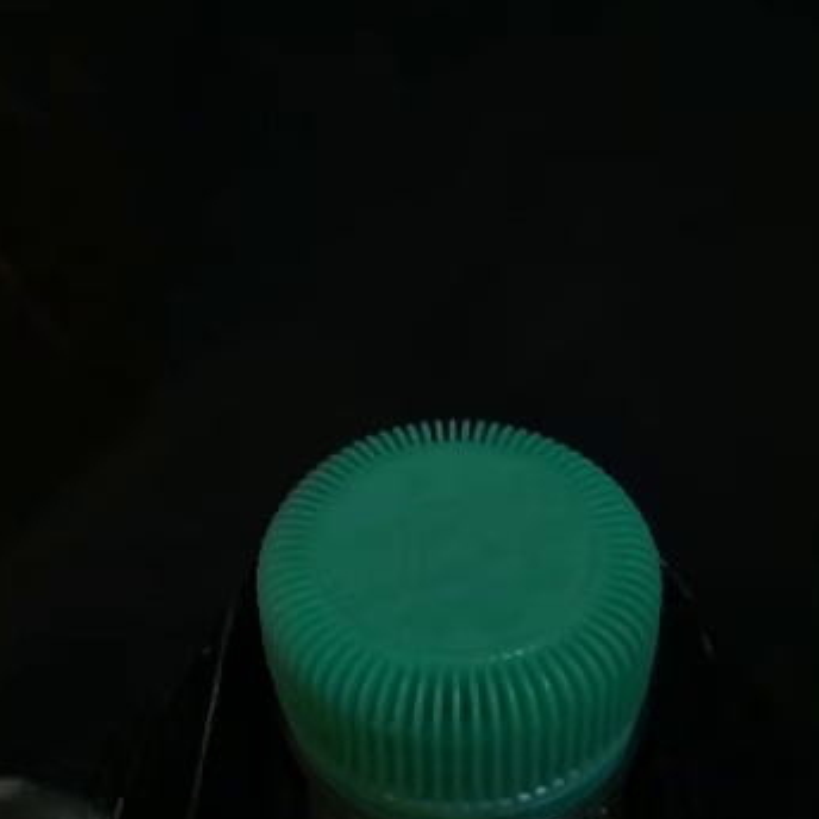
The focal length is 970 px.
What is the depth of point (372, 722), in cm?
6.6
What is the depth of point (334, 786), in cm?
7.2
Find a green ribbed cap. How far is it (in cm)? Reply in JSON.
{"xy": [463, 579], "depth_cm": 7.1}
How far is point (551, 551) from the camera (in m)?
0.073
